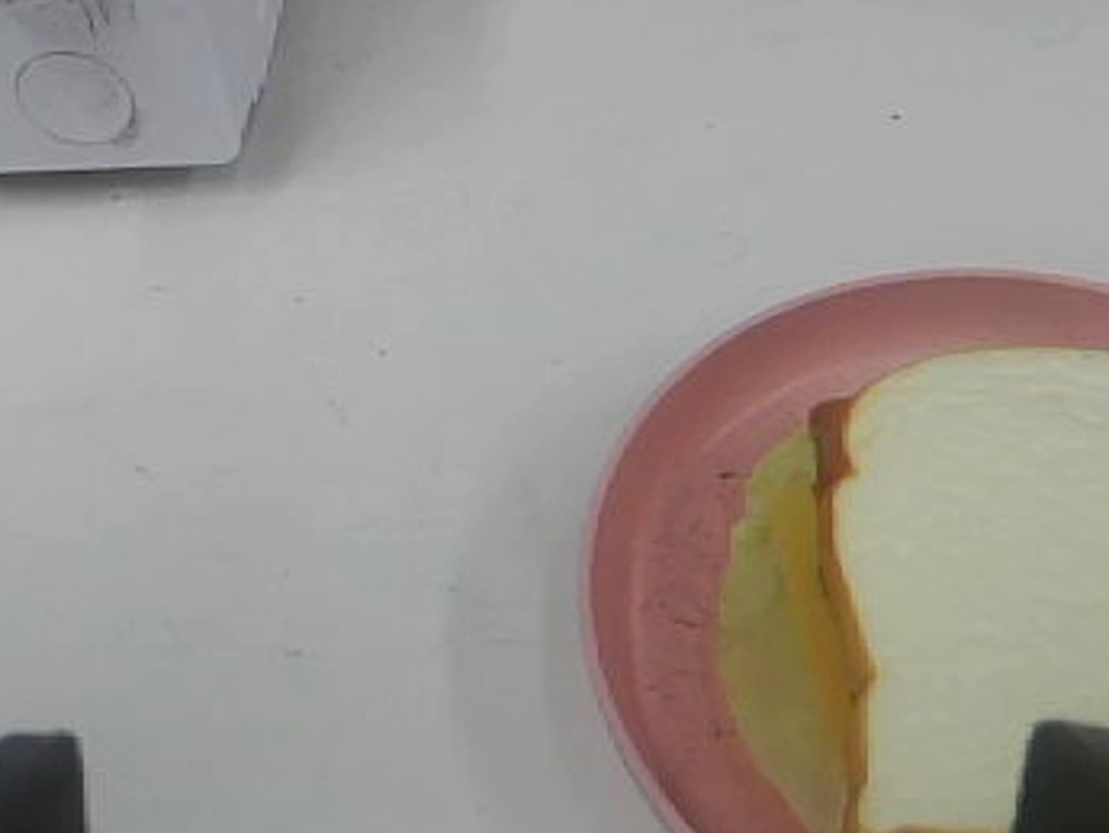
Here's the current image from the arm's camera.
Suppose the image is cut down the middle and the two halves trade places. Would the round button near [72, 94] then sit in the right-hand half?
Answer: yes
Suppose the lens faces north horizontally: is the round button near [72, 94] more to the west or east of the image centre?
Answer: west
